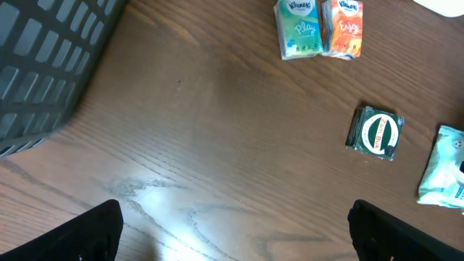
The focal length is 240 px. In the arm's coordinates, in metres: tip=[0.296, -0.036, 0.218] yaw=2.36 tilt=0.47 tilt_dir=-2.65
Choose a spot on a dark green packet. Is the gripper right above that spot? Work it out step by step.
Dark green packet: at (374, 134)
Going straight down, the gripper lands at: (208, 153)
Offset right in the image: about 0.226 m
Offset up in the image: about 0.029 m
Image right, in the arm's axes = (cos(yaw), sin(yaw)) = (cos(2.36), sin(2.36)) = (-0.710, 0.704)
Image up, in the arm's axes = (-sin(yaw), cos(yaw)) = (-0.704, -0.710)
Move = offset right * image right + offset up * image up = 0.226 * (-0.710, 0.704) + 0.029 * (-0.704, -0.710) = (-0.181, 0.139) m
Target = tip + move = (0.296, -0.036) + (-0.181, 0.139) = (0.115, 0.103) m
Length of the move = sqrt((-0.181)^2 + 0.139^2) = 0.228 m
Lined up (within 0.02 m)? 0.228 >= 0.02, so no
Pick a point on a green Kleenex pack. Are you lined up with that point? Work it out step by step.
Green Kleenex pack: at (297, 17)
Going straight down, the gripper lands at: (208, 153)
Offset right in the image: about 0.110 m
Offset up in the image: about 0.178 m
Image right, in the arm's axes = (cos(yaw), sin(yaw)) = (cos(2.36), sin(2.36)) = (-0.710, 0.704)
Image up, in the arm's axes = (-sin(yaw), cos(yaw)) = (-0.704, -0.710)
Move = offset right * image right + offset up * image up = 0.110 * (-0.710, 0.704) + 0.178 * (-0.704, -0.710) = (-0.203, -0.049) m
Target = tip + move = (0.296, -0.036) + (-0.203, -0.049) = (0.093, -0.085) m
Length of the move = sqrt((-0.203)^2 + (-0.049)^2) = 0.209 m
Lined up (within 0.02 m)? 0.209 >= 0.02, so no
